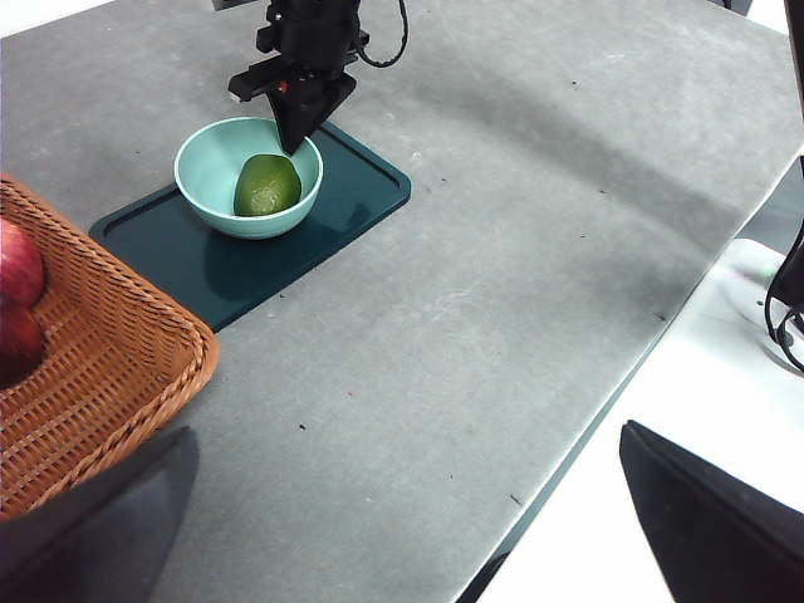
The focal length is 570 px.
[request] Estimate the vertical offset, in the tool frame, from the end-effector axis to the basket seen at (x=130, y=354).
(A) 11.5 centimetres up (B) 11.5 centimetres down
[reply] B
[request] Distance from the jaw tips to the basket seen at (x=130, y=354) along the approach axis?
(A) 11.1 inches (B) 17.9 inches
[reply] A
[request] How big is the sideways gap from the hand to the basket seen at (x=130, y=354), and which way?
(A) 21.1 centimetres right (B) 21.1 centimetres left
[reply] B
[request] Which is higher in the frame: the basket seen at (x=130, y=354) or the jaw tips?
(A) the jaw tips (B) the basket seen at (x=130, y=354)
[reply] B
